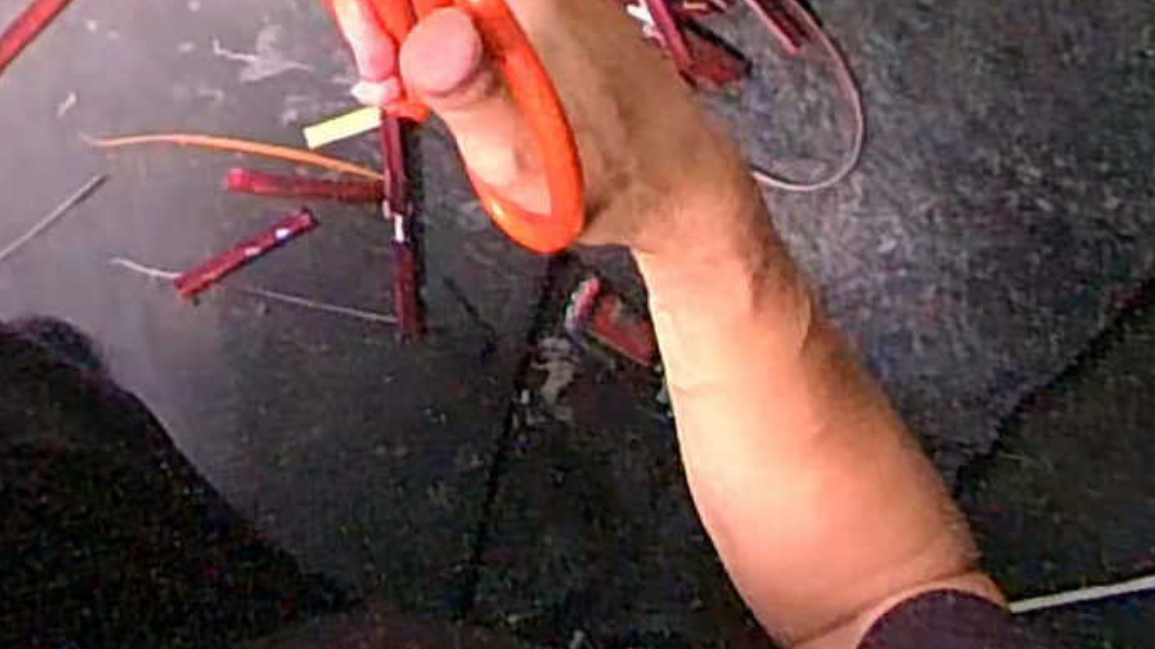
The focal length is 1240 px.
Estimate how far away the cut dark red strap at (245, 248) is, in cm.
75.6
